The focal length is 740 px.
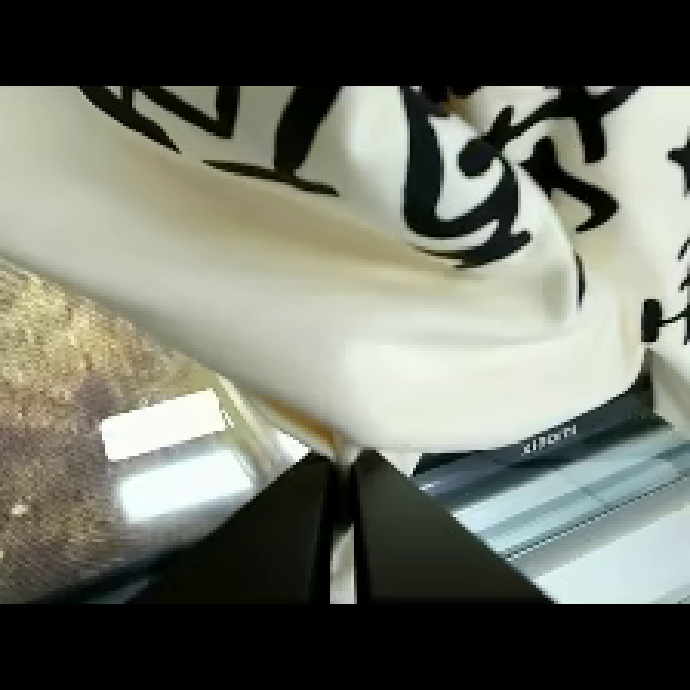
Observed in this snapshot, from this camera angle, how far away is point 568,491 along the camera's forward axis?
33.1 centimetres

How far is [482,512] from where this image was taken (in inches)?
12.25

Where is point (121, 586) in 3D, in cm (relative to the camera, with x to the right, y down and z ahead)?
(-6.7, 7.7, 24.8)

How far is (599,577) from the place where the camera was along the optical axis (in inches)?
14.42

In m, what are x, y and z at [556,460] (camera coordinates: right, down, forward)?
(0.101, 0.045, 0.318)

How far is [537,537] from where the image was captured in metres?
0.336

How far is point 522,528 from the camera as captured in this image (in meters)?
0.327

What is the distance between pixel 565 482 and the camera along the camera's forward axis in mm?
327

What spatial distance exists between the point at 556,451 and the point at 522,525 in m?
0.038

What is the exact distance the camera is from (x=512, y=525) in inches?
12.74

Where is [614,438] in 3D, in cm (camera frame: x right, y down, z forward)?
(13.0, 3.7, 32.9)

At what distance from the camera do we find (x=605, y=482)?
341mm

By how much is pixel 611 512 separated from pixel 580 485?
0.106 feet

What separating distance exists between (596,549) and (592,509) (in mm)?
25

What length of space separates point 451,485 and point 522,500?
4.4cm

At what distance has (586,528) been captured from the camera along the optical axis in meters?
0.347

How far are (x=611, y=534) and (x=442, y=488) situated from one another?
0.119 meters
